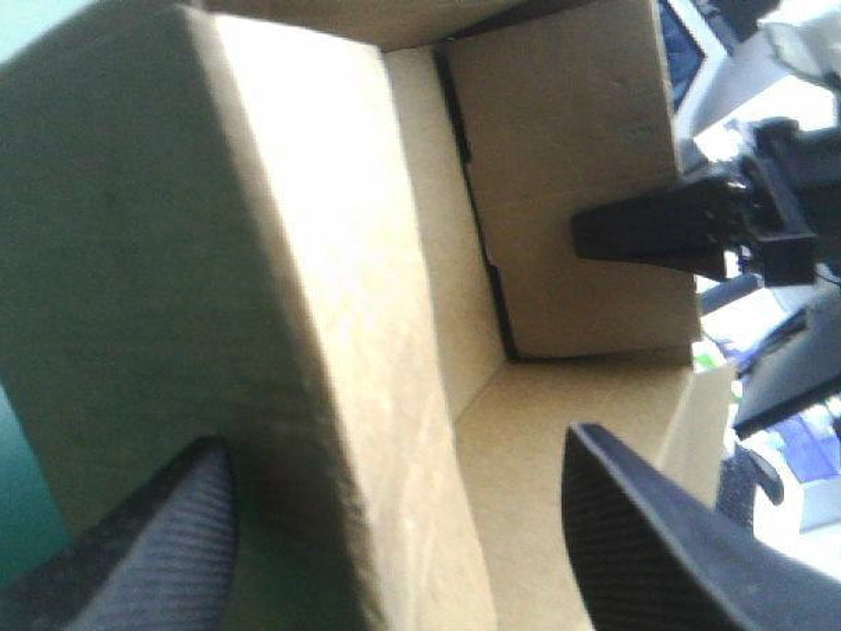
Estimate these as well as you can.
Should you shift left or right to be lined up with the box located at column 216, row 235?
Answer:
Left
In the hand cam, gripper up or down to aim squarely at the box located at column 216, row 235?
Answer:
Up
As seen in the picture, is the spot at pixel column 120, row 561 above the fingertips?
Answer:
No
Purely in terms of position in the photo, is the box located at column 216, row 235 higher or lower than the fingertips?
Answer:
Higher
